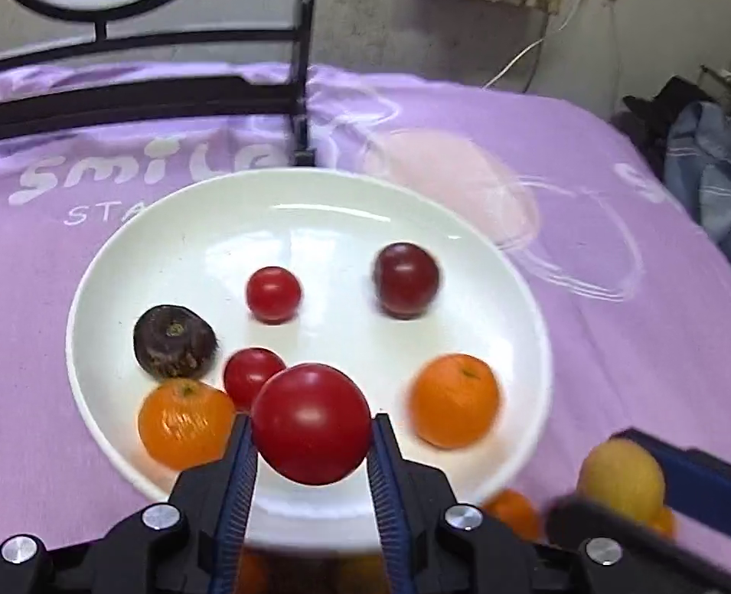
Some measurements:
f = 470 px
Operator: Estimate how far from the lens the spot at pixel (171, 96) is. Answer in millimetres. Leave out the unit.
Robot: 358
Operator: What depth does the camera see the spot at pixel (560, 506) at? Answer in millimetres. Leave out the unit.
Robot: 96
Operator: Given the spot at pixel (143, 557) and the spot at pixel (369, 184), return the one closer to the camera.
Robot: spot at pixel (143, 557)
Operator: Need depth of the spot at pixel (31, 202) from the camera. Answer in millimetres. Leave out the unit.
Robot: 294
